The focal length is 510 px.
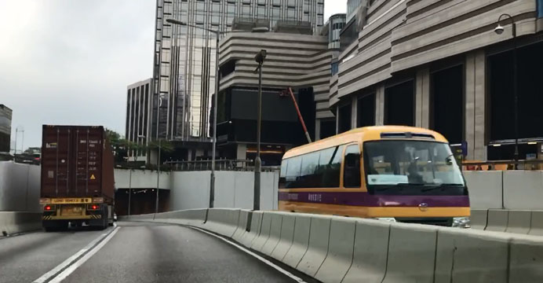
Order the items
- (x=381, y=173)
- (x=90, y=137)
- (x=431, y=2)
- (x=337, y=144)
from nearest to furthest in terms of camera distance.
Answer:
(x=381, y=173) < (x=337, y=144) < (x=90, y=137) < (x=431, y=2)

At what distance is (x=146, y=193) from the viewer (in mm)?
73438

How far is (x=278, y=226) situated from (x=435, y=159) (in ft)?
13.2

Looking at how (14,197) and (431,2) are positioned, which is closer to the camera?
(14,197)

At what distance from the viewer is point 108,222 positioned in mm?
25062

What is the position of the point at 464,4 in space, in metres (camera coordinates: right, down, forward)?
(17.20, -12.18, 44.91)

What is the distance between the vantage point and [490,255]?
452cm

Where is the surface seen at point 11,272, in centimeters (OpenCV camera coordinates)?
(-459, 231, 891)

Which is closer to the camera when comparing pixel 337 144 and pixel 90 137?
pixel 337 144

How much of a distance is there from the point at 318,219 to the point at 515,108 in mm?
23666

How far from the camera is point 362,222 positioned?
24.3 ft

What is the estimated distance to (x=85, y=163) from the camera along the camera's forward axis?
2147 centimetres

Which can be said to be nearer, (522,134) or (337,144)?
(337,144)

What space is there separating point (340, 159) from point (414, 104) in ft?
135

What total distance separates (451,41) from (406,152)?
3781cm

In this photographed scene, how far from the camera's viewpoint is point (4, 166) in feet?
72.5

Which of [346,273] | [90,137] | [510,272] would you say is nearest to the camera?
[510,272]

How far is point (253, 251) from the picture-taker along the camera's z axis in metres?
13.0

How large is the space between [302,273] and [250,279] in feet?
3.60

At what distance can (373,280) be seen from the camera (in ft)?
21.6

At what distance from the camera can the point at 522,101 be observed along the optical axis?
42281 millimetres

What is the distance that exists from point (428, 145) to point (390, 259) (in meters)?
6.38

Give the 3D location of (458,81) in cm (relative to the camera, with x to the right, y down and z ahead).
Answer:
(1760, -565, 4750)
